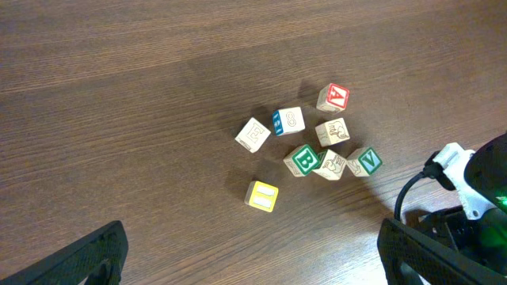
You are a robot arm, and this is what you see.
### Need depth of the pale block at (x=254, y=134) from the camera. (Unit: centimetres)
31.7 cm.

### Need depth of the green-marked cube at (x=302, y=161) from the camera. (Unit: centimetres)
32.5 cm.

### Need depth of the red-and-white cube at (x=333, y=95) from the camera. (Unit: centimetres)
35.1 cm.

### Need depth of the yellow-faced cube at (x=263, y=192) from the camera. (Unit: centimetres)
30.7 cm.

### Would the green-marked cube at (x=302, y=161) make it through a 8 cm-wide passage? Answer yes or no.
Yes.

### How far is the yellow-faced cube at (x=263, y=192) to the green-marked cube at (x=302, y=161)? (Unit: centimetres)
6.4 cm.

